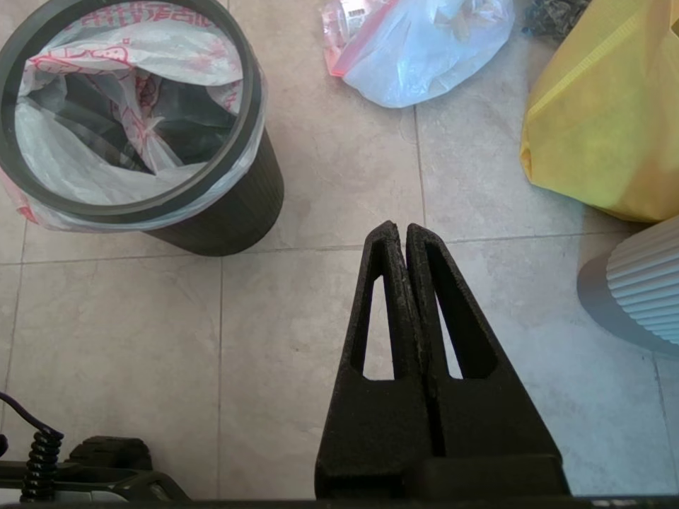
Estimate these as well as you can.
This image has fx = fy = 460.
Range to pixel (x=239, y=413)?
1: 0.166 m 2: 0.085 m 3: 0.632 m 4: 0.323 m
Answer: 3
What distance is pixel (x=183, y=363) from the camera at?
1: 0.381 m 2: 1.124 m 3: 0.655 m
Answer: 3
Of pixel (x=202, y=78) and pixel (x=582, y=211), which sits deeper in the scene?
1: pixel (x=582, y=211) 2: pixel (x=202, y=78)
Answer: 1
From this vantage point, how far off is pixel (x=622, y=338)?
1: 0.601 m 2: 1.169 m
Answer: 1
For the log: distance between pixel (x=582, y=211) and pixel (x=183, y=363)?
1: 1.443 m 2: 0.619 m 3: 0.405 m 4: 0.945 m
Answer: 2
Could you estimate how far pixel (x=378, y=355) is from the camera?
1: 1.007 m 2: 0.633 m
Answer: 2
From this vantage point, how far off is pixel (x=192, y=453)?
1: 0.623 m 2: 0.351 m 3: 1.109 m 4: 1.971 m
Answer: 1
